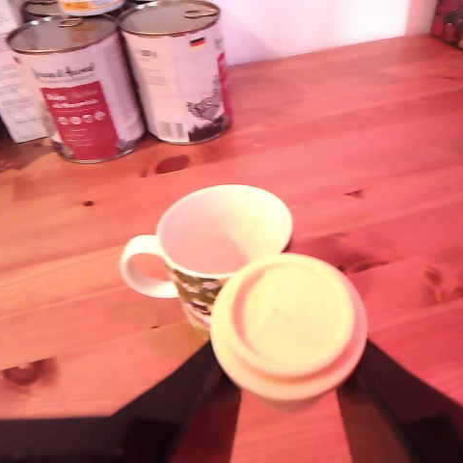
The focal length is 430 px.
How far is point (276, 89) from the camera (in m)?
0.573
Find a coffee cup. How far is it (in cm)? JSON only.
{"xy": [247, 198], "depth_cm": 26.5}
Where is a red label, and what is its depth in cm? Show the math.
Pixel: (77, 91)
Edge pixels: (71, 88), (95, 159)
Size in the image = sqrt((95 - 71)**2 + (159 - 88)**2) = 75 px
True size ~ 7.7 cm
Depth = focal length * true size / size in the image = 430 * 7.7 / 75 = 44.1 cm
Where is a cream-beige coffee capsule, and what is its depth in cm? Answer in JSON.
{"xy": [289, 323], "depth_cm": 9.4}
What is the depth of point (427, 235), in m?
0.361
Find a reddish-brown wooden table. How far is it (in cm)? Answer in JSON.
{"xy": [458, 193], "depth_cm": 39.9}
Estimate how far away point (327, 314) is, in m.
0.094
